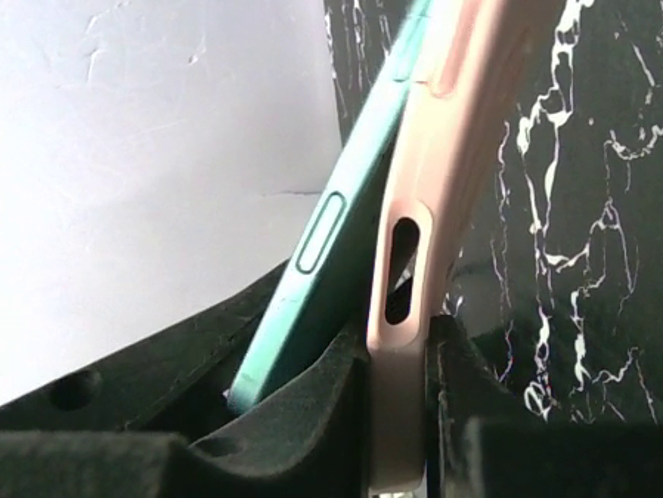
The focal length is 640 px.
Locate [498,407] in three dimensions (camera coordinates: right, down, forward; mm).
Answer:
(23, 22, 87)

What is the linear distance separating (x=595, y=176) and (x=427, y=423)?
0.606ft

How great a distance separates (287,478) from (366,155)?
0.07m

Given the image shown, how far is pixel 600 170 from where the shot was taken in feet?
0.85

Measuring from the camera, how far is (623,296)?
0.26m

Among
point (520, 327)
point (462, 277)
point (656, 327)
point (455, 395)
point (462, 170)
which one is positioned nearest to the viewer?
point (455, 395)

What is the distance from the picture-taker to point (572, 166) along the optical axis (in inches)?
10.96

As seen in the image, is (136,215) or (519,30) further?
(136,215)

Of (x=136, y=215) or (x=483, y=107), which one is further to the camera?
(x=136, y=215)

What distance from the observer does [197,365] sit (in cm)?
15.1

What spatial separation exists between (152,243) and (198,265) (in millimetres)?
53

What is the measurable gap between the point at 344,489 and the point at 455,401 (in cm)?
1.9

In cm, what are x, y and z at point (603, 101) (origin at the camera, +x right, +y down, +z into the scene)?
(11.0, -6.0, 24.5)

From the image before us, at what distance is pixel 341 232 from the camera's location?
0.12 m

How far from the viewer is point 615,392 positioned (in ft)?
0.95

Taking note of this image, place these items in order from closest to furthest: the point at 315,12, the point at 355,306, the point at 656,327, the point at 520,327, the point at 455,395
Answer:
the point at 455,395, the point at 355,306, the point at 656,327, the point at 520,327, the point at 315,12

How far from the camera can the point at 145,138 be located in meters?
0.65

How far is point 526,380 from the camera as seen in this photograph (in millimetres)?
382

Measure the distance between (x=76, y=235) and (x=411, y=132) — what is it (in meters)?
0.61

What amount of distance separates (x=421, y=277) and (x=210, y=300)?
2.106 ft

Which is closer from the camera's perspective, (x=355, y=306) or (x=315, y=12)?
(x=355, y=306)

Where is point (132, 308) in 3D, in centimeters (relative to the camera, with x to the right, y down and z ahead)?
(-20.7, 6.3, 71.8)

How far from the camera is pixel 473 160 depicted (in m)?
0.12
